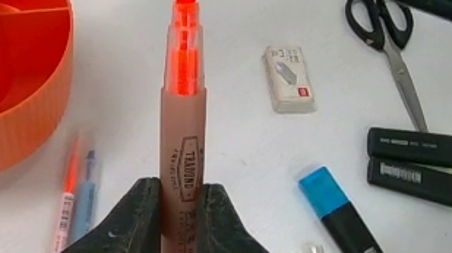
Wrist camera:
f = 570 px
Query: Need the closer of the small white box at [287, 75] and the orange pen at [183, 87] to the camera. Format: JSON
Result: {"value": "orange pen"}
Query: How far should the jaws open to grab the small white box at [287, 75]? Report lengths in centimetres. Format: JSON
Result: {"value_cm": 3.2}
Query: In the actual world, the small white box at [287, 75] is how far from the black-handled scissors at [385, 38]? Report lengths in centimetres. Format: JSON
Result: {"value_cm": 11.6}
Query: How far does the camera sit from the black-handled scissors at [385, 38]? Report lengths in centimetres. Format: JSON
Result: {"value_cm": 51.3}
